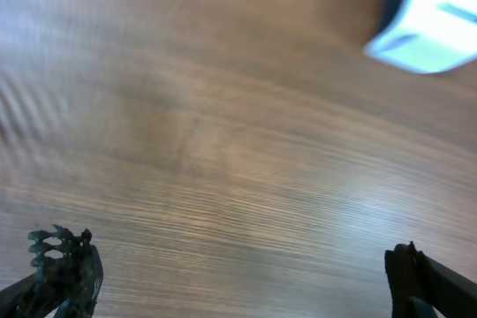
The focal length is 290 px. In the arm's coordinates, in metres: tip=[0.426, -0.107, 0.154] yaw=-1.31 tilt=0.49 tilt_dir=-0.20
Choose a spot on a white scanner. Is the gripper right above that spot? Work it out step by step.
White scanner: at (437, 34)
Spot straight below the gripper: (203, 193)
Gap right in the image: about 0.187 m
Gap up in the image: about 0.137 m
Image right, in the arm's axes = (cos(yaw), sin(yaw)) = (cos(-1.31), sin(-1.31)) = (0.258, -0.966)
Image up, in the arm's axes = (-sin(yaw), cos(yaw)) = (0.966, 0.258)
Move = gap right * image right + gap up * image up = 0.187 * (0.258, -0.966) + 0.137 * (0.966, 0.258) = (0.181, -0.145) m
Goal = tip + move = (0.426, -0.107) + (0.181, -0.145) = (0.607, -0.252) m
Length of the move = sqrt(0.181^2 + (-0.145)^2) = 0.232 m
Lined up (within 0.02 m)? 0.232 >= 0.02, so no
